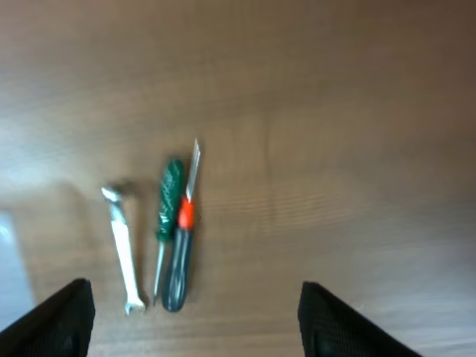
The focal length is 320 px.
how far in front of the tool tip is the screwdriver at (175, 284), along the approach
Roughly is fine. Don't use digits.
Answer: Fifteen centimetres
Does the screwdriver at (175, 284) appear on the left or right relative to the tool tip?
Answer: Left
